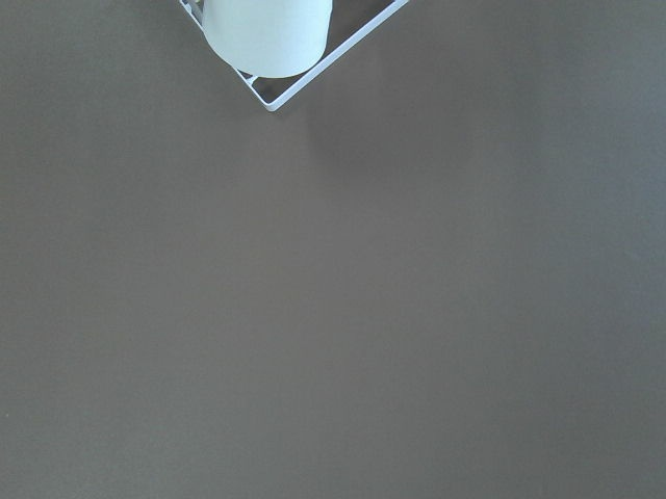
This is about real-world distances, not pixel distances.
> What's the straight distance from the spot at pixel 570,193 over to the spot at pixel 349,209?
My estimate is 17.0 centimeters.
> How far off is the spot at pixel 500,345 from the spot at pixel 318,141?
About 21.0 centimeters apart.
> How far is the spot at pixel 97,436 from where the picture was taken?
Its depth is about 37.4 centimeters.
> Next, the distance between the spot at pixel 97,436 and the spot at pixel 149,48.
Approximately 30.9 centimeters.
> Let me know the depth of the spot at pixel 500,345.
36.7 centimeters from the camera.
